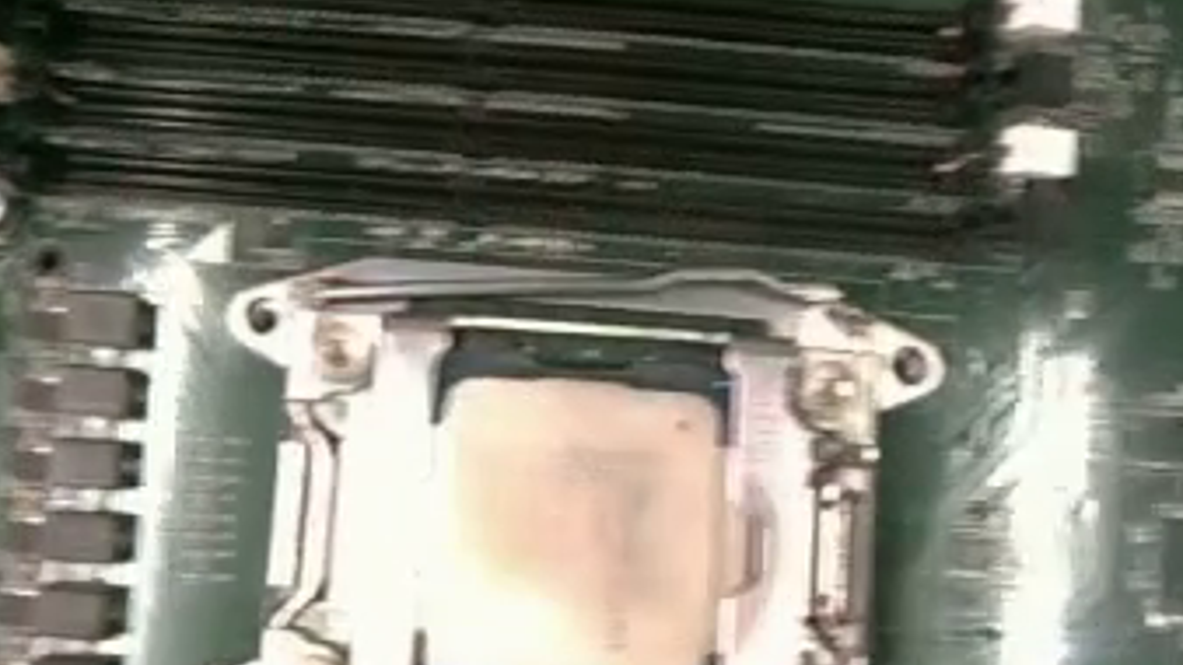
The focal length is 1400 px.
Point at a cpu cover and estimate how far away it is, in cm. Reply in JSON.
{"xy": [838, 530], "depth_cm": 19.4}
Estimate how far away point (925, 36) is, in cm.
20.4
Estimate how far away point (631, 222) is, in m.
0.203
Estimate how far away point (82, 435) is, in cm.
19.9
